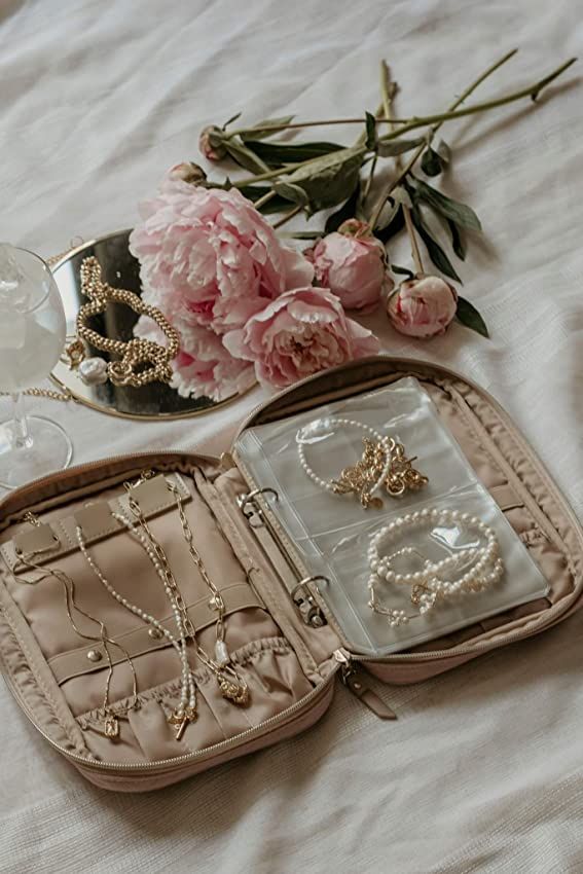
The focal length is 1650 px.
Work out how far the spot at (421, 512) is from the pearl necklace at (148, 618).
Approx. 16.3 cm
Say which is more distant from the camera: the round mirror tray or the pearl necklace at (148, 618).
The round mirror tray
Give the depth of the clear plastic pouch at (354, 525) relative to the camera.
Approx. 91.6 cm
